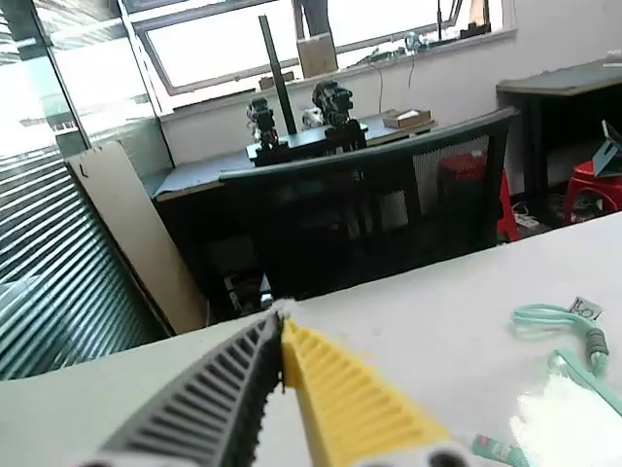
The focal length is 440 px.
The range from the camera to the dark chair seen at (369, 214) is 72.5 cm.
Straight-line distance, the dark chair seen at (369, 214) to the spot at pixel (41, 61): 91.6 cm.
For the spot at pixel (602, 25) versus the spot at pixel (493, 233), closer to the camera is the spot at pixel (493, 233).
The z-distance from the camera to the spot at pixel (405, 99) is 213.9 cm.
The real-world distance between the spot at pixel (126, 261) and the spot at pixel (64, 175) is approximately 24.9 cm.
By my estimate, the spot at pixel (41, 61) is 107.0 cm from the camera.
